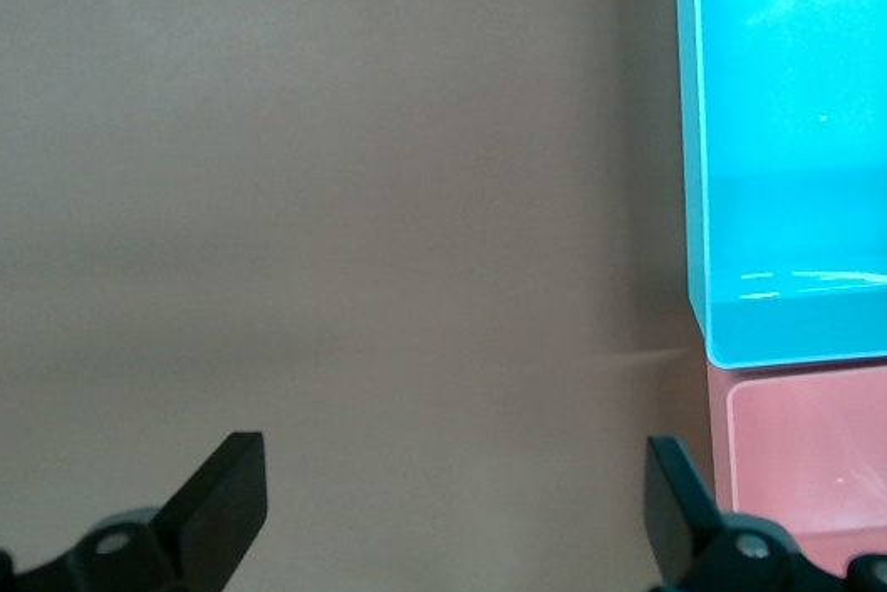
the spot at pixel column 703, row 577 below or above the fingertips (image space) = below
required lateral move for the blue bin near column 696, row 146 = right
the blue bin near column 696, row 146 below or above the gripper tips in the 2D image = above
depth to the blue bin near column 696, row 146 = 45.1 cm
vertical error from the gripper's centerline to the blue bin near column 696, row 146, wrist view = up: 7.4 cm
